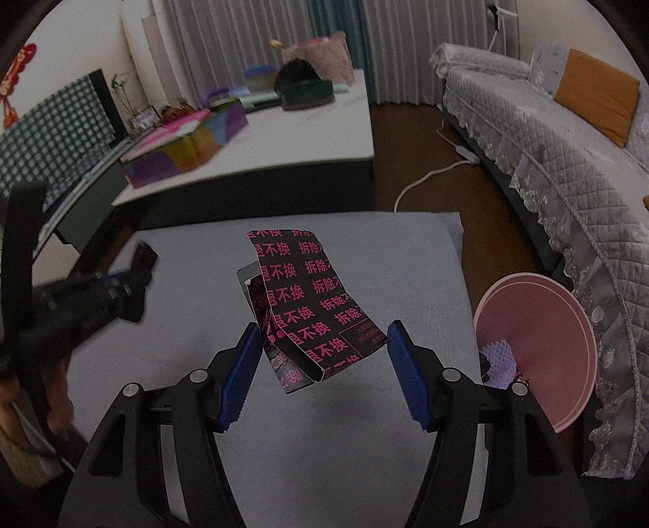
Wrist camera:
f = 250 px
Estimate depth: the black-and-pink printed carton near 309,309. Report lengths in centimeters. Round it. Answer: 11 centimeters.
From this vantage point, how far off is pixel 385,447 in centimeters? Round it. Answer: 18 centimeters.
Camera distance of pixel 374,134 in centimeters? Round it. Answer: 129 centimeters.
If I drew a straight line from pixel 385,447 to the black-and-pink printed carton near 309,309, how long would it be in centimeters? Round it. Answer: 17 centimeters.
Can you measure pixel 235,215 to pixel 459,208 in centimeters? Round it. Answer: 77 centimeters.
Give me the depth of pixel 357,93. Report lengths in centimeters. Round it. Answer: 58 centimeters.
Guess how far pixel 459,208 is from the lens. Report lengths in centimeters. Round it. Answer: 80 centimeters.
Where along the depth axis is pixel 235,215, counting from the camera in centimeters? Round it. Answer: 41 centimeters.
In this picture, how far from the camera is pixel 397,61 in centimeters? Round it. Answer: 138 centimeters.
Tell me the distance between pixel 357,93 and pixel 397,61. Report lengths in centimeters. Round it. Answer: 144 centimeters.
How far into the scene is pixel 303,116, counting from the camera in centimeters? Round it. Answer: 47 centimeters.
